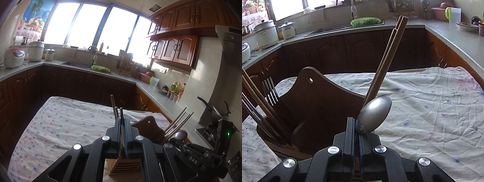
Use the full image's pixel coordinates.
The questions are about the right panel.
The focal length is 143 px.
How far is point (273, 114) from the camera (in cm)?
16.7
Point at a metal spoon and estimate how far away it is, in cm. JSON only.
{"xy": [374, 114], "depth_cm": 9.7}
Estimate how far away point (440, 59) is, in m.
0.714
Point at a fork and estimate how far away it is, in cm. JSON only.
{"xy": [271, 92], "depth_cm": 17.8}
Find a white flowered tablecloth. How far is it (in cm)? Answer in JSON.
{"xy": [444, 111], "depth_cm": 27.8}
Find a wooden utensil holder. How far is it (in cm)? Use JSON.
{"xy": [318, 108], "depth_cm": 17.1}
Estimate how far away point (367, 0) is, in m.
1.393
